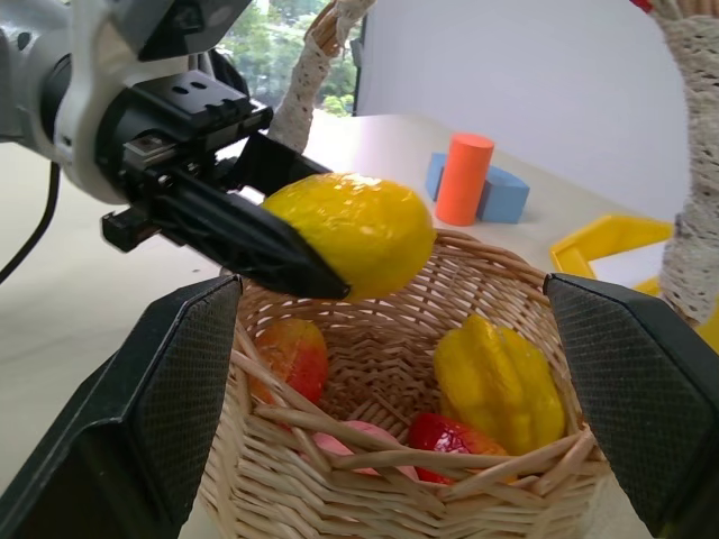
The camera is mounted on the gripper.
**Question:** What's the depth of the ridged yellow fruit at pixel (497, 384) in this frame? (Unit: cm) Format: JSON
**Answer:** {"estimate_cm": 22.6}

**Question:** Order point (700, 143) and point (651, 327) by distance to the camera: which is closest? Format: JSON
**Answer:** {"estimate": "point (651, 327)"}

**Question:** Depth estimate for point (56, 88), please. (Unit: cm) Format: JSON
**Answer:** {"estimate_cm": 15.5}

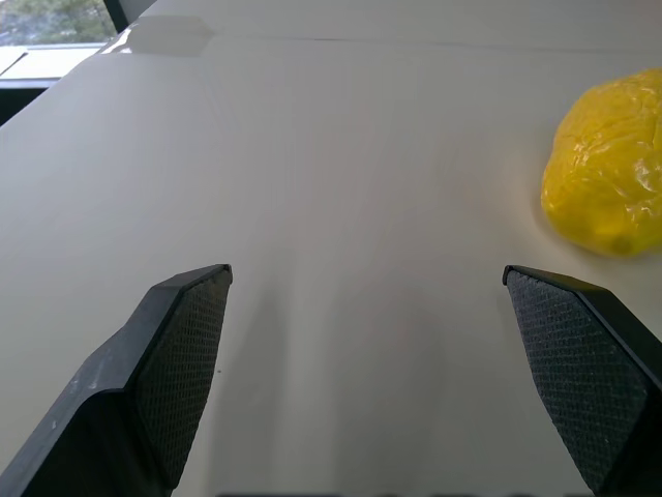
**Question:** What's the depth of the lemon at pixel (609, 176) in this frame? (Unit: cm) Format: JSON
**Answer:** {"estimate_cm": 13.0}

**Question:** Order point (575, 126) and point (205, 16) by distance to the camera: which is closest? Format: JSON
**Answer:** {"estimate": "point (575, 126)"}

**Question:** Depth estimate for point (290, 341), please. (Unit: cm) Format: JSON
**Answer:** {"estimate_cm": 12.8}

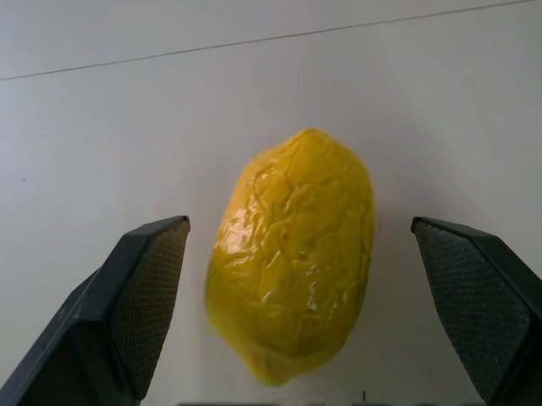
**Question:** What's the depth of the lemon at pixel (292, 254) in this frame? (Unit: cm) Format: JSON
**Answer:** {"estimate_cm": 8.3}

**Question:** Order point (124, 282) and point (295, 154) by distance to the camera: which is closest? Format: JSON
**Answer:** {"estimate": "point (124, 282)"}

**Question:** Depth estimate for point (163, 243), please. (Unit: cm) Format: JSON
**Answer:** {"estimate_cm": 8.0}

